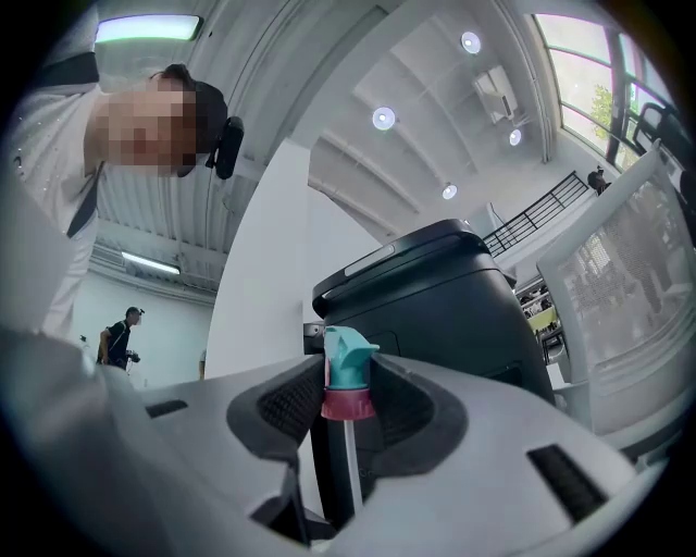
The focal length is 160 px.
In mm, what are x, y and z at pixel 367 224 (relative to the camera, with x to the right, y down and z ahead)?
(689, -1821, 5559)

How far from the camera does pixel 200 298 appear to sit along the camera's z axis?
2.736 m

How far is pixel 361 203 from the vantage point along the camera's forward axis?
16.426 ft

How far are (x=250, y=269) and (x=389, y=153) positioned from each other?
4843 mm

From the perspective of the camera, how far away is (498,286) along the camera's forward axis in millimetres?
256

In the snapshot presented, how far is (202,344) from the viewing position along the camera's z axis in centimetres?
244.9

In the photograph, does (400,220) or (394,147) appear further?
(400,220)

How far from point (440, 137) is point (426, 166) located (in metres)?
0.949

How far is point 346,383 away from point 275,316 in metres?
0.373

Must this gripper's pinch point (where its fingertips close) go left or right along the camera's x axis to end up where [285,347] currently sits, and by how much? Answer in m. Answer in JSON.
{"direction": "left", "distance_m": 0.152}

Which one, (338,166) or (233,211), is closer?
(233,211)

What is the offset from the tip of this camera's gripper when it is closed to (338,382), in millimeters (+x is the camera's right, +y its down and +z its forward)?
(2, 15, -12)

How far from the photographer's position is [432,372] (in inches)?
2.55

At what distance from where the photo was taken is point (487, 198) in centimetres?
376.2

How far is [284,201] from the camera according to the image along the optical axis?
649 millimetres

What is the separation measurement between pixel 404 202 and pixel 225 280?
580.9cm

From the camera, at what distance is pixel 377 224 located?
5.602m

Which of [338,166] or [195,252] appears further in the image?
[338,166]

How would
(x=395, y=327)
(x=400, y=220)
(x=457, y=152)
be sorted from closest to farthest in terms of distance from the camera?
(x=395, y=327)
(x=457, y=152)
(x=400, y=220)

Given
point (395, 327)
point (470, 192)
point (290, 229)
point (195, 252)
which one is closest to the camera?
point (395, 327)

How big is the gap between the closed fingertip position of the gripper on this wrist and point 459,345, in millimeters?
257

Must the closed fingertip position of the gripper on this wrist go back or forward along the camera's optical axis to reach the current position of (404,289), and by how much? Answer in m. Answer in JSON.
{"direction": "forward", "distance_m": 0.243}

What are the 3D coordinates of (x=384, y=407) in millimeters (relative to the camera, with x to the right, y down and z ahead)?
(21, 76, 79)

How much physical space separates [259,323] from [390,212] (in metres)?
5.835

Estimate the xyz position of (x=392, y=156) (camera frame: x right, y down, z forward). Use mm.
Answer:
(1206, -3256, 3766)

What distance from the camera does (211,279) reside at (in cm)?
270.4

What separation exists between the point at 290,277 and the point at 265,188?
433 millimetres
